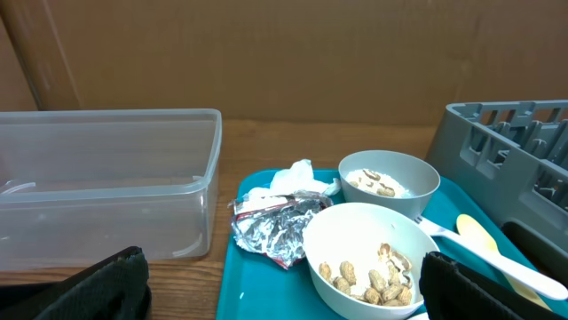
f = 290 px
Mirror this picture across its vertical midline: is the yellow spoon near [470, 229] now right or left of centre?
Left.

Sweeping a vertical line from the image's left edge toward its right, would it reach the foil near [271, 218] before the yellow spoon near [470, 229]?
Yes.

